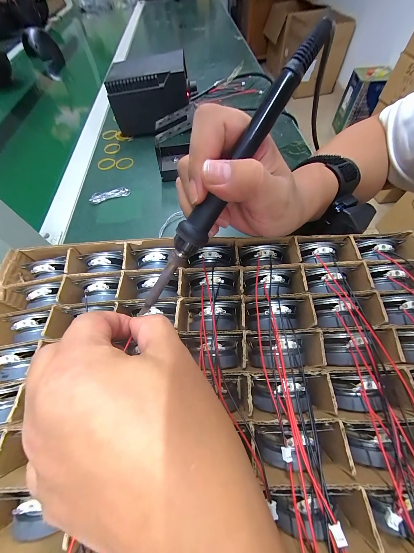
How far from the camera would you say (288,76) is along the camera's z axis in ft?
0.37

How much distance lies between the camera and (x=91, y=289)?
193 mm

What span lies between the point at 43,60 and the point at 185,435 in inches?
43.66

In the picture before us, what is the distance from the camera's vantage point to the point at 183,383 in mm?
97

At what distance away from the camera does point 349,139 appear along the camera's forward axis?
10.17 inches

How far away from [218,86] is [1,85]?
2.235ft

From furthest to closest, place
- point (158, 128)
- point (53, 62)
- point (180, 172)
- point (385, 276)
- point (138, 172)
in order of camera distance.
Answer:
point (53, 62)
point (138, 172)
point (158, 128)
point (385, 276)
point (180, 172)

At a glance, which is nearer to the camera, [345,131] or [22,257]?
[22,257]

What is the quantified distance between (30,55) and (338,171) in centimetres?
103.0

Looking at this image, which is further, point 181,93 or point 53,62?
point 53,62

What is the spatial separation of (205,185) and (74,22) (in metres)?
1.69

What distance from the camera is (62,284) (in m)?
0.19

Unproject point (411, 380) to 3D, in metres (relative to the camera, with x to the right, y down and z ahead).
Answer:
(0.135, 0.069, 0.138)

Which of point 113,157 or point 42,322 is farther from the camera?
point 113,157

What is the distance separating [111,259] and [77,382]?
150 millimetres

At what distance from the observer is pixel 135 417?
0.08 m

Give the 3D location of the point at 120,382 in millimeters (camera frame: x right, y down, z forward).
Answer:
(-36, 44, 87)

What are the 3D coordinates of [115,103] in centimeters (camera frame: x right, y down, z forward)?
(-16.1, -30.5, 36.6)

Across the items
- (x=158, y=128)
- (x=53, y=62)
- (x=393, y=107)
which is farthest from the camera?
(x=53, y=62)

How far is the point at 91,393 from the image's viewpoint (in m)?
0.08

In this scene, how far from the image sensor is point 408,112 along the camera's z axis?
0.734ft

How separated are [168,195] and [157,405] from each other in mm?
320

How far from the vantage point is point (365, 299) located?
0.17 metres
